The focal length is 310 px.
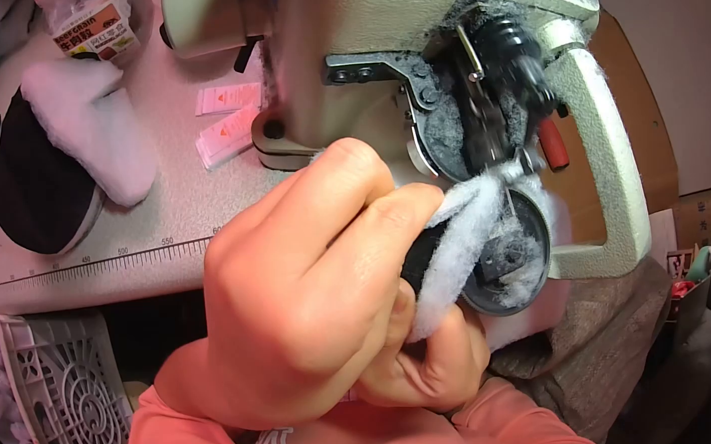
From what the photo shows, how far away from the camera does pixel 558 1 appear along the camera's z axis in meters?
0.079

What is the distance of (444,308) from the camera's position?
4.56 inches

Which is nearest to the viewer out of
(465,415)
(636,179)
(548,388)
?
(636,179)

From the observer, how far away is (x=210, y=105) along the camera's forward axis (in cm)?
24.8

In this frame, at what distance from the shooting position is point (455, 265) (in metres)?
0.114

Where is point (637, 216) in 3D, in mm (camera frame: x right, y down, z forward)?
(113, -1, 85)

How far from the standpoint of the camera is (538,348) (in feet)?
0.856

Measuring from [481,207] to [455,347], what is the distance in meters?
0.060

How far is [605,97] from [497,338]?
0.172 metres

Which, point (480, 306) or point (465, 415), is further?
point (465, 415)

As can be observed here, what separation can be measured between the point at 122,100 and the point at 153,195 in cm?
9.9

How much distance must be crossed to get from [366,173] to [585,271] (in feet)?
0.388

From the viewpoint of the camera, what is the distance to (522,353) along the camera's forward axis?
0.882 ft

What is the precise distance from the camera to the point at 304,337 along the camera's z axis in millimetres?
67

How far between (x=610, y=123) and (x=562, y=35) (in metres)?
0.043

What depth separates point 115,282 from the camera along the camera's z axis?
0.217m

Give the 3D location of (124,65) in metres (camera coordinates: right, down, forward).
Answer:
(-0.250, -0.164, 0.229)

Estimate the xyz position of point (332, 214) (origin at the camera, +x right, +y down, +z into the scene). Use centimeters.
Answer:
(-0.6, -0.2, 8.1)

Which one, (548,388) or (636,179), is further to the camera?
(548,388)

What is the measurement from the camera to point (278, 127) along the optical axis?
7.97 inches

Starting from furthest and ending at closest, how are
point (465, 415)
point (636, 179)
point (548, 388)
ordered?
1. point (548, 388)
2. point (465, 415)
3. point (636, 179)
